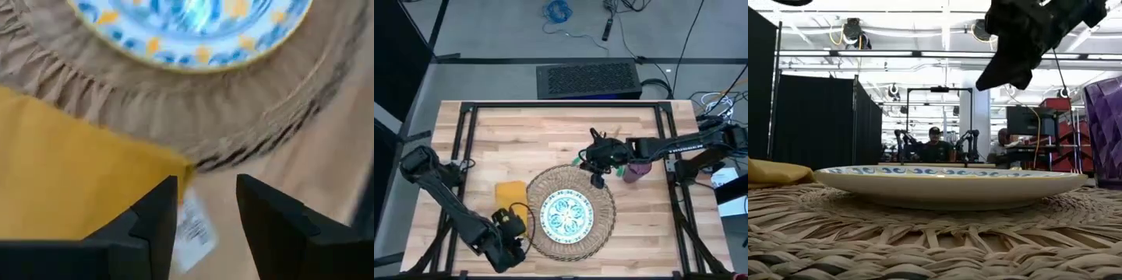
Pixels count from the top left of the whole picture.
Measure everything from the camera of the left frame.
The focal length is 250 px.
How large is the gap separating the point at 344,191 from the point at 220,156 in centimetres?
10.9

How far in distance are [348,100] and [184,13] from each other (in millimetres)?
155

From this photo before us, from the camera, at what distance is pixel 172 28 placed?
18.2cm

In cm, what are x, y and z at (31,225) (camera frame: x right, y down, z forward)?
(-9.6, 5.3, 15.3)

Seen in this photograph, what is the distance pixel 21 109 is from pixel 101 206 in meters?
0.085

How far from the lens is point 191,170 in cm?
18.7

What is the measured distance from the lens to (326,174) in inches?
8.06

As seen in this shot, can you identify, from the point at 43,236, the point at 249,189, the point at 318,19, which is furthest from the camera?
the point at 318,19

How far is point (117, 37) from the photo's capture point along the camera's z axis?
0.553 ft

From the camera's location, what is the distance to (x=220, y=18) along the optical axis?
0.188 meters

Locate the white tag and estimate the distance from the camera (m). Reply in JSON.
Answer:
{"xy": [189, 232], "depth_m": 0.184}

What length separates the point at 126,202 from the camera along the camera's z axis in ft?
0.549

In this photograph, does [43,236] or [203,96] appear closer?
[43,236]

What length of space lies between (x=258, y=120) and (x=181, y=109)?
6.1 centimetres

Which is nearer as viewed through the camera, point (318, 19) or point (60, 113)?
point (60, 113)

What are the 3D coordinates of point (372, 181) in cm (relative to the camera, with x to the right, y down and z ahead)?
(15.6, 3.4, 21.0)

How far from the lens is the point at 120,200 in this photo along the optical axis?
16.7 cm

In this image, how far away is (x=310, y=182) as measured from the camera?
0.662 feet
